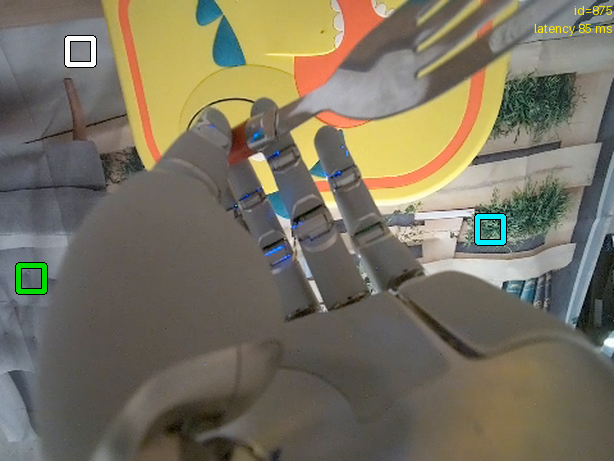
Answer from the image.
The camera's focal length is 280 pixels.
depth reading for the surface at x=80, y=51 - 48 centimetres
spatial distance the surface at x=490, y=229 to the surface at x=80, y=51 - 90 centimetres
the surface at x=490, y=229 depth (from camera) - 71 centimetres
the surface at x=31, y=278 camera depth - 57 centimetres
